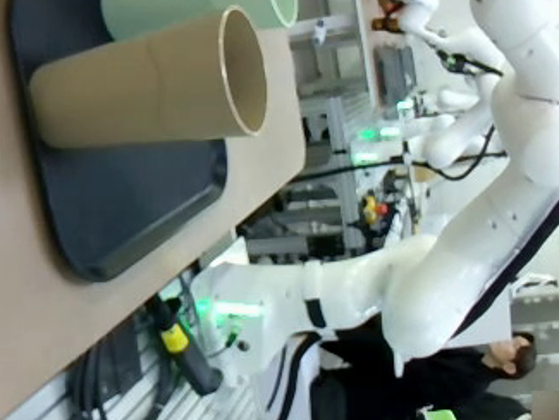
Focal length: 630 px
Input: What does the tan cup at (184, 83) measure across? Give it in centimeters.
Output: about 7.0 cm
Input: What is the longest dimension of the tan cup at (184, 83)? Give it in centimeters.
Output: about 16.5 cm
